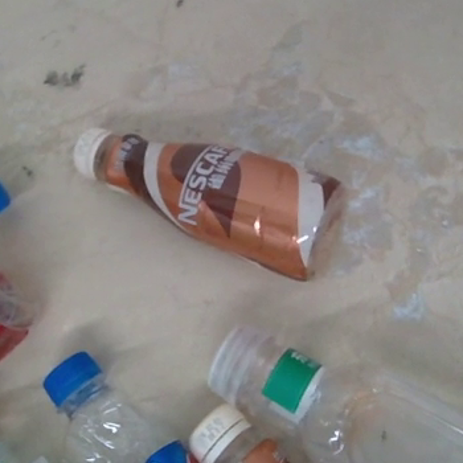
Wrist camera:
Which one would be too big for the other's tight-fitting case, the brown Nescafe bottle @ (259, 208) or the green label @ (291, 376)?
A: the brown Nescafe bottle
B: the green label
-> A: the brown Nescafe bottle
Standing equally far from each, which of the green label @ (291, 376) or the brown Nescafe bottle @ (259, 208) would call for the longer focal length to fill the shot?
A: the brown Nescafe bottle
B: the green label
-> B: the green label
